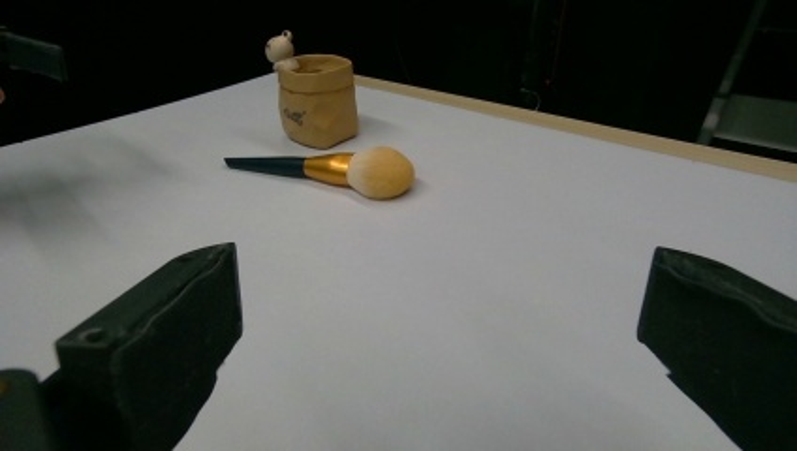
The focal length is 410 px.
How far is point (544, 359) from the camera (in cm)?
20.2
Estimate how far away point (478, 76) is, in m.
1.740
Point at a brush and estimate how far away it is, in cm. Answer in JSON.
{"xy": [375, 171], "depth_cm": 32.0}
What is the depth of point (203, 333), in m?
0.071
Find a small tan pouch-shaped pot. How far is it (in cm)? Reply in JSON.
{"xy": [316, 87], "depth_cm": 38.6}
